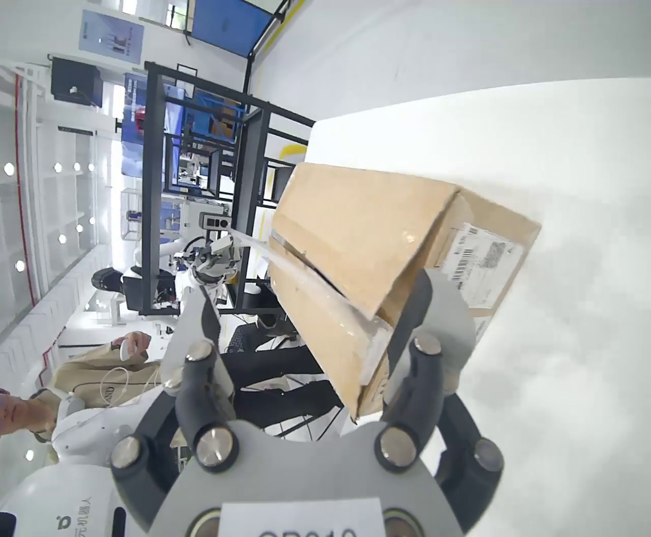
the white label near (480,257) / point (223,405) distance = 23.2 centimetres
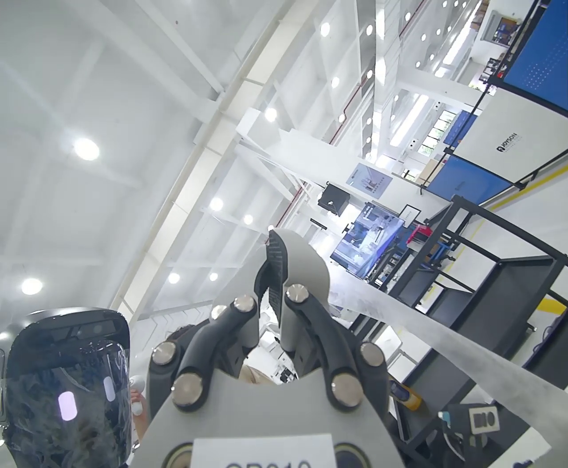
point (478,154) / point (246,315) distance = 395.0 centimetres
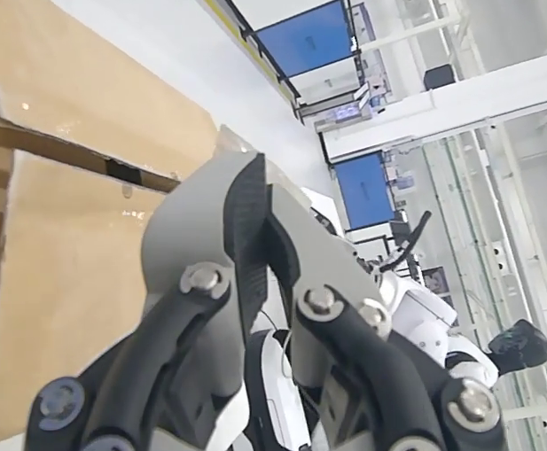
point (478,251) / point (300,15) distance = 494.9 centimetres
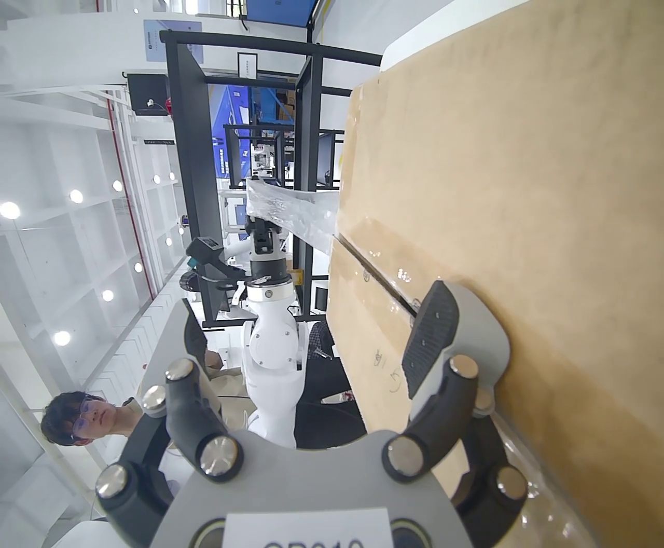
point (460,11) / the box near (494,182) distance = 36.4 centimetres
